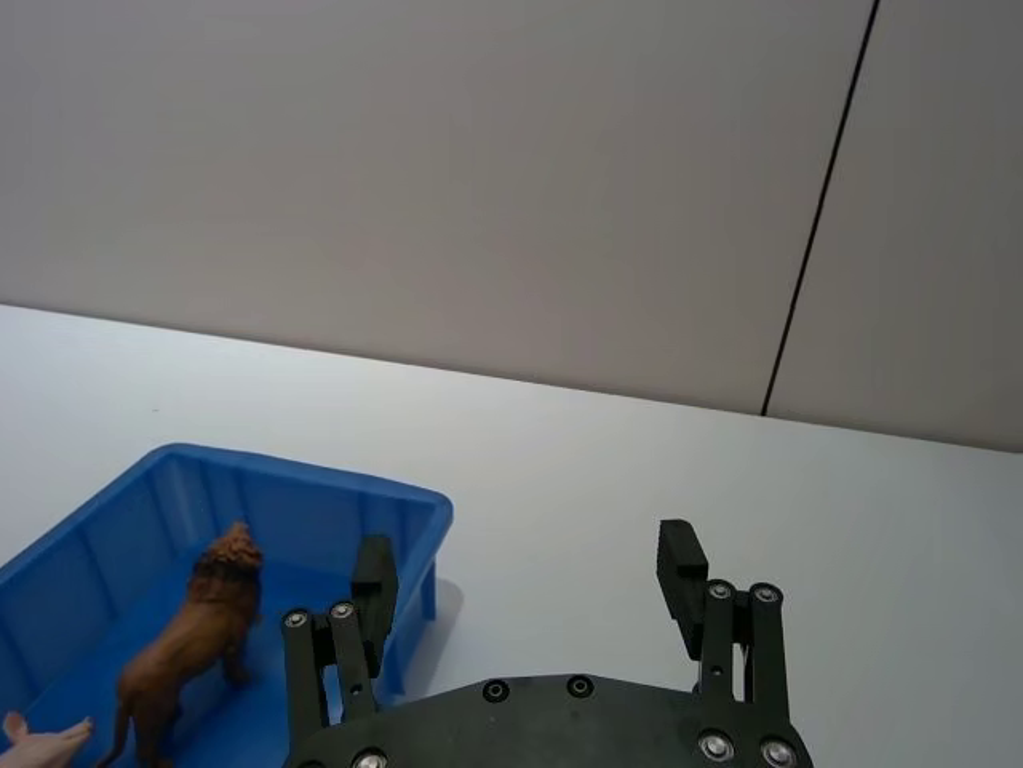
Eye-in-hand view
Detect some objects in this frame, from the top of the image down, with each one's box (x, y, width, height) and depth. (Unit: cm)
blue plastic bin: [0, 445, 452, 323]; 30.5 cm
brown lion figurine: [98, 523, 164, 245]; 28.6 cm

